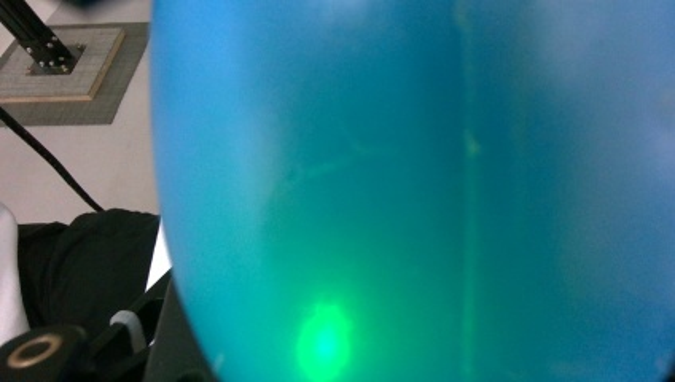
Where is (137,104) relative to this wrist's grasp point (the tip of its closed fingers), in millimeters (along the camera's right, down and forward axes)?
(-808, -353, 1268)

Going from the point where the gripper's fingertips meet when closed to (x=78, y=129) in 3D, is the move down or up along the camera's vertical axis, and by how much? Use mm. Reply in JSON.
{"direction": "up", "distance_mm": 239}

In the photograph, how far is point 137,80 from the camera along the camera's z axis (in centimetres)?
145.9

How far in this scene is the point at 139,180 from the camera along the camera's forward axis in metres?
1.17

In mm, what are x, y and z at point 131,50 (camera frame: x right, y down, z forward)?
(-939, -641, 1568)

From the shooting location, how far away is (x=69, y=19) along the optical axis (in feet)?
5.52

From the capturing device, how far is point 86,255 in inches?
14.73

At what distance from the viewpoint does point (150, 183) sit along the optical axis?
1160 mm

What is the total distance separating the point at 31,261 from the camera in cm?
36.6

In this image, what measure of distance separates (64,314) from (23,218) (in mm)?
914

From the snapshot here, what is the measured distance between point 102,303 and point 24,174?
106.9cm

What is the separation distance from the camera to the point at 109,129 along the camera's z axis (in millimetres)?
1309

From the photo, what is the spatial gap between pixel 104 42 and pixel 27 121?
1.644 feet

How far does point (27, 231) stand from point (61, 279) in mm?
80

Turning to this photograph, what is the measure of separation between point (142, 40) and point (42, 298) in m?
1.61

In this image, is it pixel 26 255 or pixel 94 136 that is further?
pixel 94 136

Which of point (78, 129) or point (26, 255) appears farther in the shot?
point (78, 129)

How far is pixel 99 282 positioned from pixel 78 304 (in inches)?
1.07

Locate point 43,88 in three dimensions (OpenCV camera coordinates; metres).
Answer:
(-1.216, -0.424, 1.425)

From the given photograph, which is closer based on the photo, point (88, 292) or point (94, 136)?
point (88, 292)

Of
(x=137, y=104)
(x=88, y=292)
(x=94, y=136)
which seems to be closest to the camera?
(x=88, y=292)

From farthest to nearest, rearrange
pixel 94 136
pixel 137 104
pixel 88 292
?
pixel 137 104, pixel 94 136, pixel 88 292

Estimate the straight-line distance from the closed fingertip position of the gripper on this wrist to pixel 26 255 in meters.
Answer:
0.43

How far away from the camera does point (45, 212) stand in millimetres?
1008

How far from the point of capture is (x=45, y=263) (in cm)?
36.7

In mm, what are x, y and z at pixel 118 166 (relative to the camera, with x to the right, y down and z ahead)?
(-768, -85, 1209)
